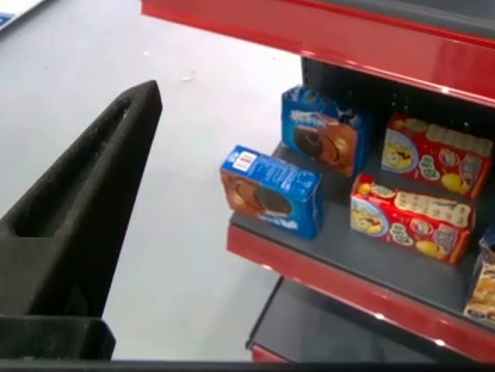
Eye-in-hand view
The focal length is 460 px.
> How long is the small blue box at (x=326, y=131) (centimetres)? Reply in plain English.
The object referred to as the small blue box at (x=326, y=131) is roughly 14.1 cm long.
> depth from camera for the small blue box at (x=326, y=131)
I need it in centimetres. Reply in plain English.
The distance between the lens and the small blue box at (x=326, y=131) is 66.4 cm.
